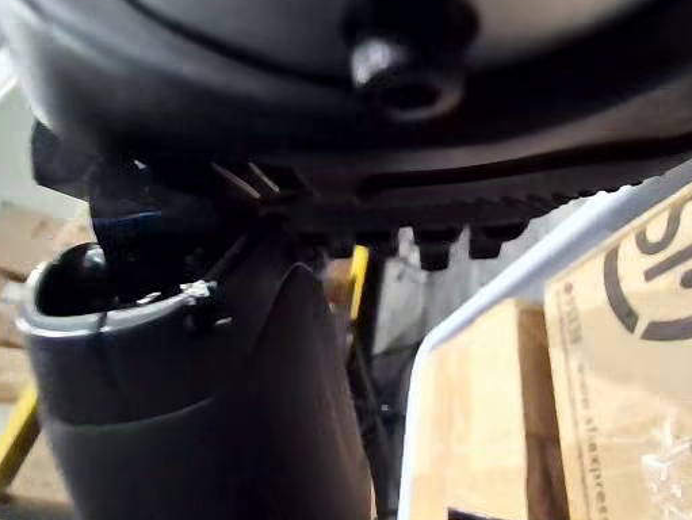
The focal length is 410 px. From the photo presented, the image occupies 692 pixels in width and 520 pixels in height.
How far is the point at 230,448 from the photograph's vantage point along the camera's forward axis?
59 mm

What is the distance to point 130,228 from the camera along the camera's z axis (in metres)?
0.06

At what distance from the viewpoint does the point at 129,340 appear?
0.05m

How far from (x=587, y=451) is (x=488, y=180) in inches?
6.60

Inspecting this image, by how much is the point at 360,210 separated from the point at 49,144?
0.05m

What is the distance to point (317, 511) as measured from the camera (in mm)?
69

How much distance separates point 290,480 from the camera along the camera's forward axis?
6.5cm

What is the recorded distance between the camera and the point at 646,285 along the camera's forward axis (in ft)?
0.57

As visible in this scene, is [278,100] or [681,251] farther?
[681,251]

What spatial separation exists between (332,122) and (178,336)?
35mm

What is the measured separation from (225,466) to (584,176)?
0.07m

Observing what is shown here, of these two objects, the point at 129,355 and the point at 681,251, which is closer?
the point at 129,355

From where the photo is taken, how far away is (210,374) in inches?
2.24

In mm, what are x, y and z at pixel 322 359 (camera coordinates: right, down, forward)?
(-4, 18, 73)

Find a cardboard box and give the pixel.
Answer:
[653,366]

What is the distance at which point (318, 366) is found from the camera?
0.07 metres

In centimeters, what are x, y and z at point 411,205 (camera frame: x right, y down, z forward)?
(1.1, -0.9, 7.1)

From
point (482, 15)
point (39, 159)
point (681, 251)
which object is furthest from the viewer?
point (681, 251)
